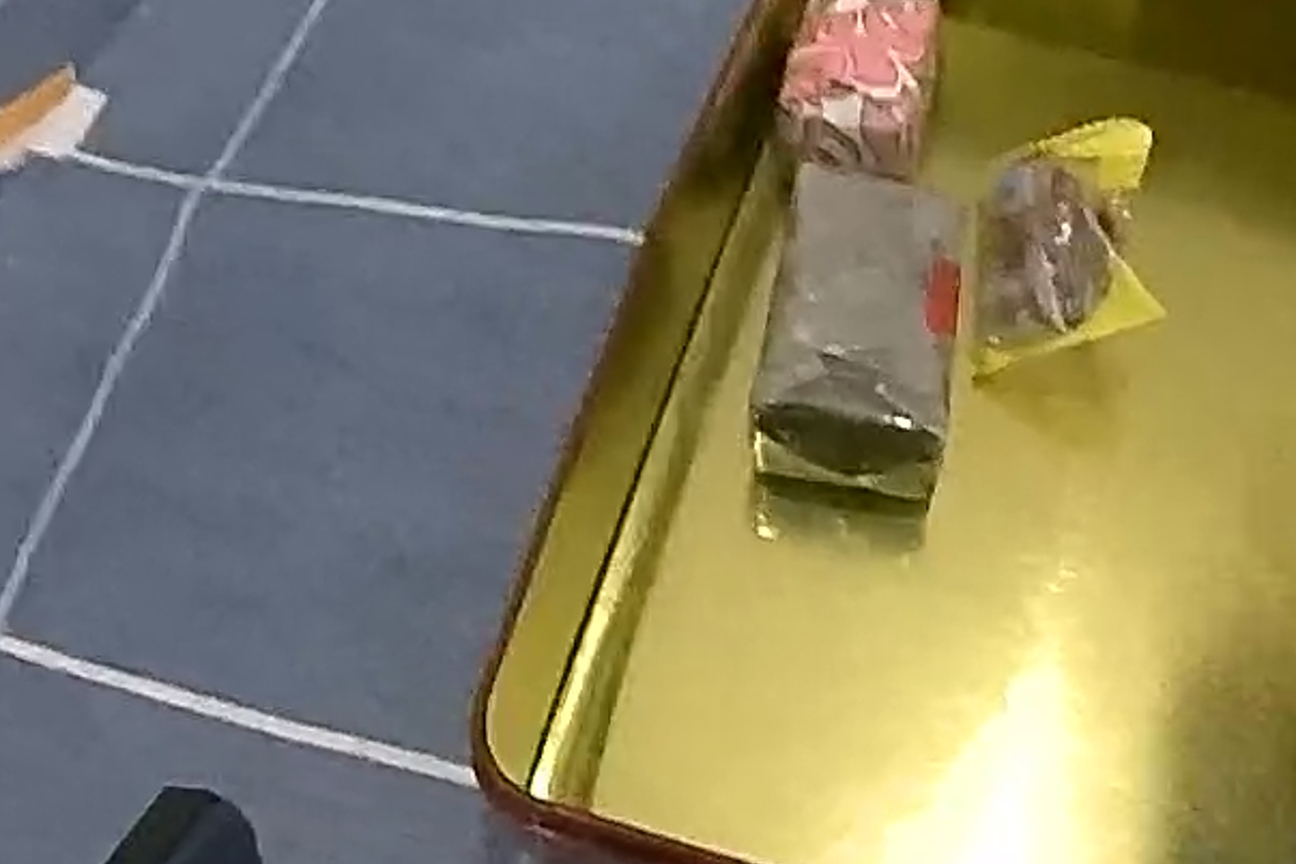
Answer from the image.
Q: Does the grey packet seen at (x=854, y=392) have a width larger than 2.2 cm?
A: Yes.
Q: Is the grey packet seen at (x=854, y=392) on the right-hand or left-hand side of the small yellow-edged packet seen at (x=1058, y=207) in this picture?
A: left
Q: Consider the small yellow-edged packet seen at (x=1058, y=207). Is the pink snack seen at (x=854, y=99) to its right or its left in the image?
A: left
